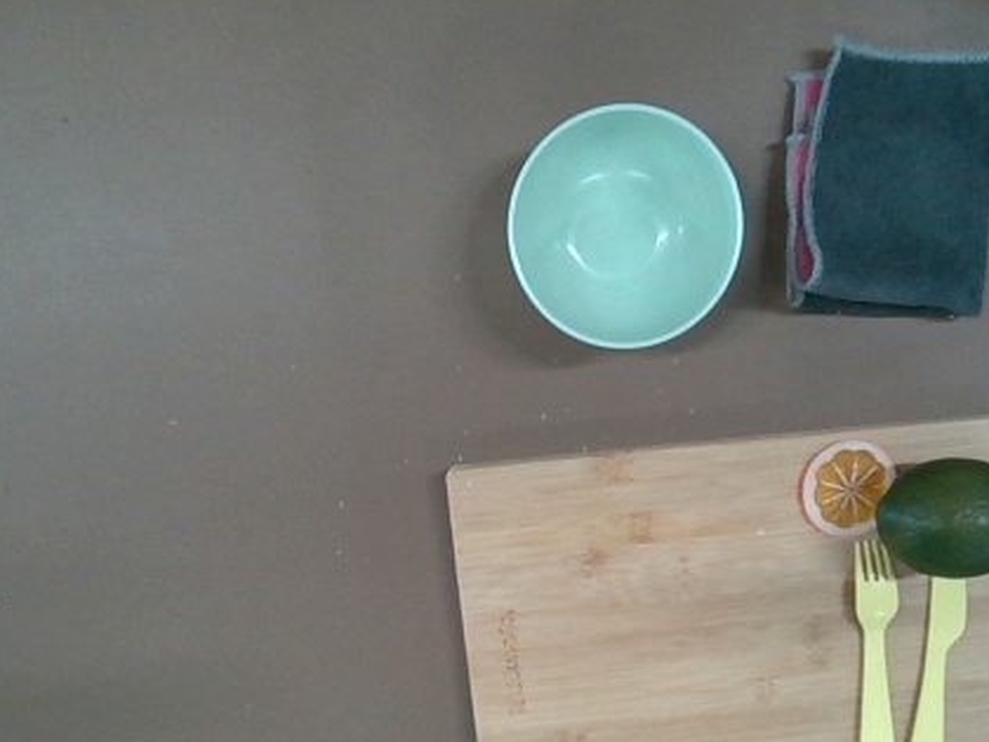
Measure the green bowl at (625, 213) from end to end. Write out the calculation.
Actual span: about 12.0 cm
Edge pixels: (626, 104), (626, 347)
Span in the image = 347 - 104 = 243 px
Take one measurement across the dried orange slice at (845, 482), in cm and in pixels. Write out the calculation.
Actual span: about 5.7 cm
Edge pixels: (824, 532), (863, 441)
Span in the image = sqrt((863 - 824)^2 + (532 - 441)^2) = 99 px
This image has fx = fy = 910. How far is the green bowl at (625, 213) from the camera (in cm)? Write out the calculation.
Distance = focal length * actual span / span in the image = 910 * 12.0 / 243 = 44.9 cm
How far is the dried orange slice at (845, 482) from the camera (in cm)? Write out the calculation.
Distance = focal length * actual span / span in the image = 910 * 5.7 / 99 = 52.4 cm
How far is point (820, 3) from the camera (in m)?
0.490
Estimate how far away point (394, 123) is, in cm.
49.5
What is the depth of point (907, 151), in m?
0.492
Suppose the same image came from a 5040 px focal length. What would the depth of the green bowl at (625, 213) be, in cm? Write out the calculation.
Distance = focal length * actual span / span in the image = 5040 * 12.0 / 243 = 248.9 cm
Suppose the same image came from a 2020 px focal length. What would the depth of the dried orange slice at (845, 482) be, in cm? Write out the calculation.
Distance = focal length * actual span / span in the image = 2020 * 5.7 / 99 = 116.3 cm
